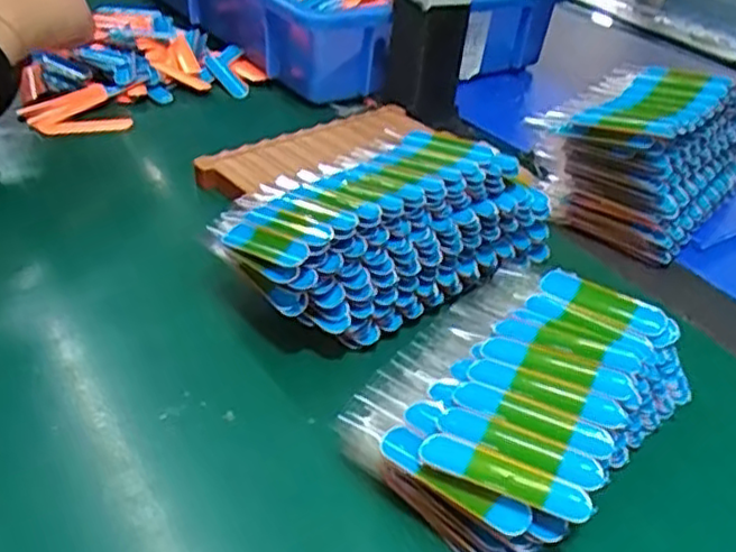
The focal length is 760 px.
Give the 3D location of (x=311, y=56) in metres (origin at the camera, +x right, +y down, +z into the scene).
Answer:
(-0.045, -0.173, 0.598)

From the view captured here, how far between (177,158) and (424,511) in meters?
0.382

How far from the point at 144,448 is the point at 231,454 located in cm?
3.6

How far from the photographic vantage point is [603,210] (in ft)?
1.536

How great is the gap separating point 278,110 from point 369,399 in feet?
1.257

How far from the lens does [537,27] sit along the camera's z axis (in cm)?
70.8

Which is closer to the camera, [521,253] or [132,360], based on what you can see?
[132,360]

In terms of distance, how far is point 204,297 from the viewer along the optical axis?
15.77 inches

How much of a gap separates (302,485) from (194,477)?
1.70 inches

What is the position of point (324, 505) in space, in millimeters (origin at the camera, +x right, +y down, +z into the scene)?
(-17, 91, 300)

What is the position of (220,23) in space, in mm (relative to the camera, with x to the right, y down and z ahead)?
(-147, -252, 756)

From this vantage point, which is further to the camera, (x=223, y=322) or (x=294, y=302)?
(x=223, y=322)

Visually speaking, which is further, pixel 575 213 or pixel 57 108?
pixel 57 108

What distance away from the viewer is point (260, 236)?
37.0 cm

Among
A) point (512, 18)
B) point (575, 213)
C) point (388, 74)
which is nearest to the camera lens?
point (575, 213)

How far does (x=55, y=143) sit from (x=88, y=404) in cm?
26.3

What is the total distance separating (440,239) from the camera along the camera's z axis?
1.277 feet

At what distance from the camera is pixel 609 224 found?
470mm

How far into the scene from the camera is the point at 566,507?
0.855 ft

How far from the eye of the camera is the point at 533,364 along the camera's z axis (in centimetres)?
31.6

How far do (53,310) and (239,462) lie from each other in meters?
0.136

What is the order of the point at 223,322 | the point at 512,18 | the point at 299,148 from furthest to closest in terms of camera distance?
the point at 512,18 → the point at 299,148 → the point at 223,322

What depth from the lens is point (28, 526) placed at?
0.282m
